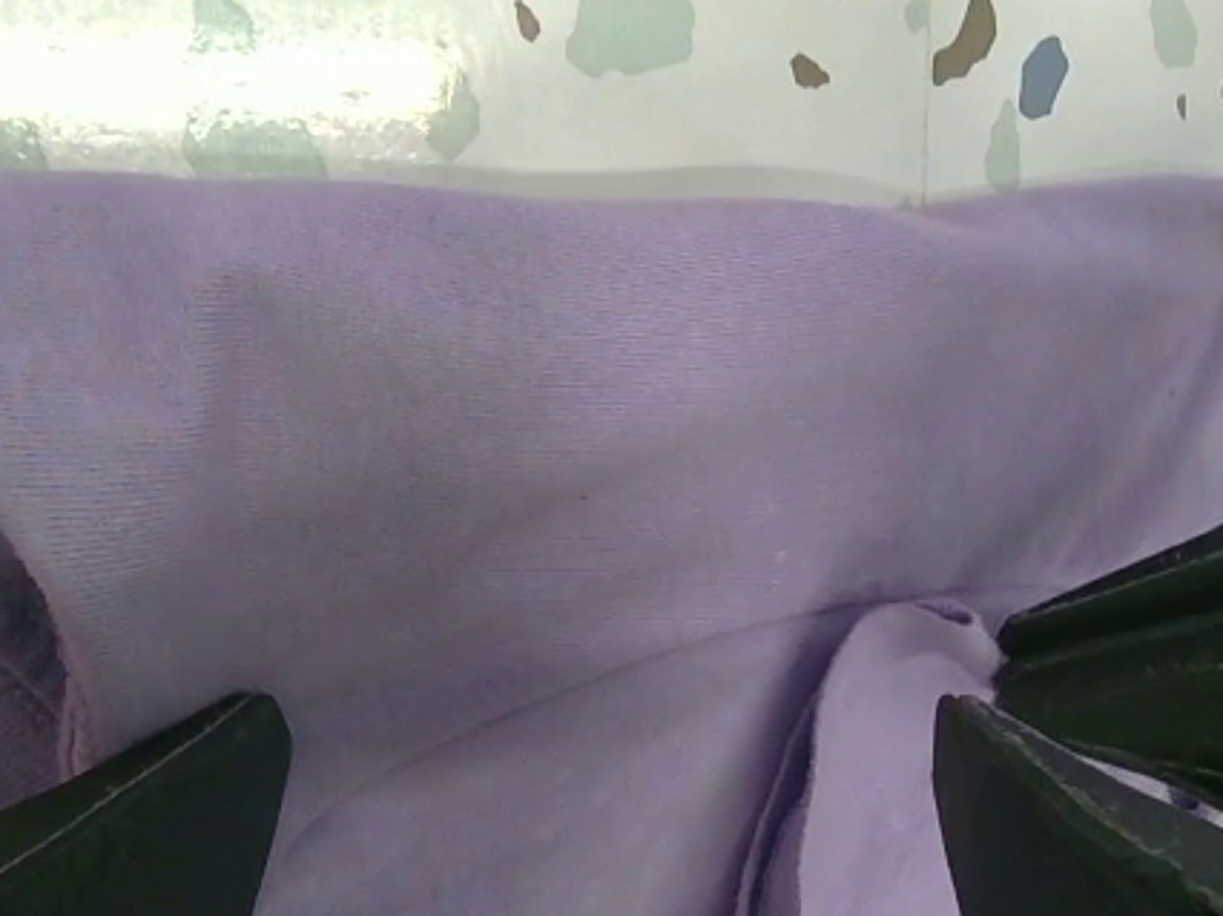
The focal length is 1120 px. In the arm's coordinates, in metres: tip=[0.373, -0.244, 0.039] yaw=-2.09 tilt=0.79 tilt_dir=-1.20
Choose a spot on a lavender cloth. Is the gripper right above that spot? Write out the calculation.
Lavender cloth: at (598, 521)
Where the gripper would land: (532, 668)
Error right in the image ≈ 0.010 m
Error up in the image ≈ 0.022 m
Image right, in the arm's axes = (cos(yaw), sin(yaw)) = (cos(-2.09), sin(-2.09)) = (-0.496, -0.868)
Image up, in the arm's axes = (-sin(yaw), cos(yaw)) = (0.868, -0.496)
Move = error right · image right + error up · image up = 0.010 · (-0.496, -0.868) + 0.022 · (0.868, -0.496) = (0.014, -0.020) m
Target = tip + move = (0.373, -0.244) + (0.014, -0.020) = (0.387, -0.264) m
Distance to move = √(0.014² + (-0.020)²) = 0.024 m
Lined up (within 0.02 m)? 0.024 ≥ 0.02, so no
